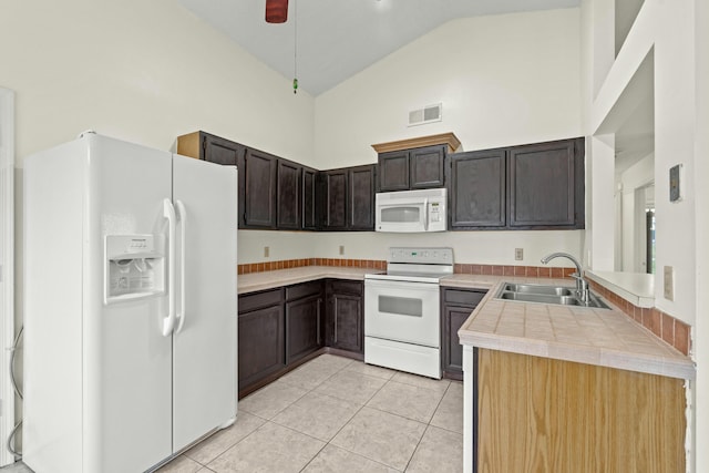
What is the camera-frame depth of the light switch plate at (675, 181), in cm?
112.8
